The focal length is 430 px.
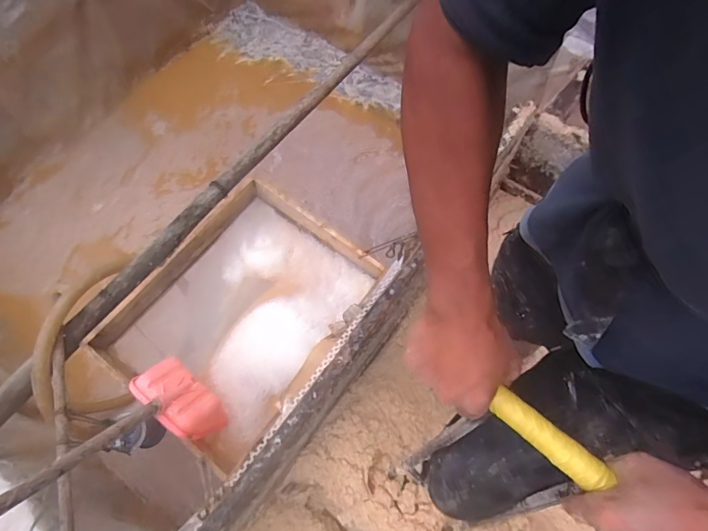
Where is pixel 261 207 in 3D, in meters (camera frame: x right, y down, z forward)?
(-0.450, -0.281, 2.042)

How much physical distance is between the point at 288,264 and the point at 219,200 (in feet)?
1.401

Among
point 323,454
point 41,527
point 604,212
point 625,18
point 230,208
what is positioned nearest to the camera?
point 625,18

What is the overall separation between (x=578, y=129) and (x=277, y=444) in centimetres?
108.0

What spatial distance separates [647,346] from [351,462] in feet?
2.433

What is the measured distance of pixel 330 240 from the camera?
178.9 cm

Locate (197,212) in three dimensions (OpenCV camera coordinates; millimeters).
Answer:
(-699, -234, 1863)

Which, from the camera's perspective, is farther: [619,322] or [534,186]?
[534,186]

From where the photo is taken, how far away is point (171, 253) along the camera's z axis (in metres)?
1.714

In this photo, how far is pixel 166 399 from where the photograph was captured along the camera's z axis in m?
1.291

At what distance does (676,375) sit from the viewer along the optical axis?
0.436 meters

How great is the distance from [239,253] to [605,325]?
1681 mm

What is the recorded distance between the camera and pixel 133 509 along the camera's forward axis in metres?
1.932

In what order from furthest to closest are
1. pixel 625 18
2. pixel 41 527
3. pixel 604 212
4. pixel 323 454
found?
pixel 41 527 > pixel 323 454 > pixel 604 212 > pixel 625 18

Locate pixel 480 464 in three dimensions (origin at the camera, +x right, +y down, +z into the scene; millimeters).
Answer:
(156, 247, 554)

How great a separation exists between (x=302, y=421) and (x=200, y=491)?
1694 mm

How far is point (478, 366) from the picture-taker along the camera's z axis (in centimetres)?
38.5

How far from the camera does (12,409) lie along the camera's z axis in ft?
4.858

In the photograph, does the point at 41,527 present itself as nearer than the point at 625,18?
No

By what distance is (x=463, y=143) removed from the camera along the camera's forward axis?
324 millimetres

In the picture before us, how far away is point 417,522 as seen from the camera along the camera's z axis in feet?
3.141

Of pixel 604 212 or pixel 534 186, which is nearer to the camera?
pixel 604 212

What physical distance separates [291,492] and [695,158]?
1.184 meters
